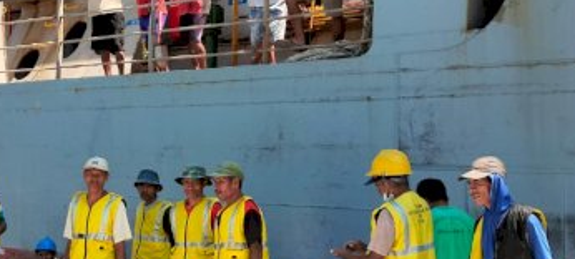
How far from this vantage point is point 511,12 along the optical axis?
238 inches

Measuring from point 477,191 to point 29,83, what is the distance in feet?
17.7

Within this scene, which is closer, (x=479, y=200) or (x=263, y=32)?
(x=479, y=200)

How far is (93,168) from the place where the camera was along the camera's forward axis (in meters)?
6.01

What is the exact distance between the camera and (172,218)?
258 inches

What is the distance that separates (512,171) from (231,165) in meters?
1.74

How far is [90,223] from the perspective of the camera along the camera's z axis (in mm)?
5984

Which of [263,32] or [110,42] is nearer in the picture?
[263,32]

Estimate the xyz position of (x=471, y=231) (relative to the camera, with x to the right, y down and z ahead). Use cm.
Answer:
(102, 57, 545)

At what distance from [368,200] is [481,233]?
6.36 feet

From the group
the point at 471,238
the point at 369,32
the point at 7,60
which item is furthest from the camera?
the point at 7,60

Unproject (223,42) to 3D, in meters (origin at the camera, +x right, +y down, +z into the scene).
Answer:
(-0.64, -0.87, 9.50)

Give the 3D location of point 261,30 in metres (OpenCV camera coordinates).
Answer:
(-0.21, -0.78, 7.57)

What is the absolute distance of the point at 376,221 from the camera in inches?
196

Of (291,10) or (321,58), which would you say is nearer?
(321,58)

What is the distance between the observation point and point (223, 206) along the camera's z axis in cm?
564

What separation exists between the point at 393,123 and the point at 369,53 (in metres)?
0.51

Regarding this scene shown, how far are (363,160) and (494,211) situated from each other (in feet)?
6.74

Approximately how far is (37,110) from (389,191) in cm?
464

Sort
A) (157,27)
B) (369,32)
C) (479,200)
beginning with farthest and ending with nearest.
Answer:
1. (157,27)
2. (369,32)
3. (479,200)

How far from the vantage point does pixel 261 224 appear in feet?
17.9

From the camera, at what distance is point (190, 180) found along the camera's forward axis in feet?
19.4

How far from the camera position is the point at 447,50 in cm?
623
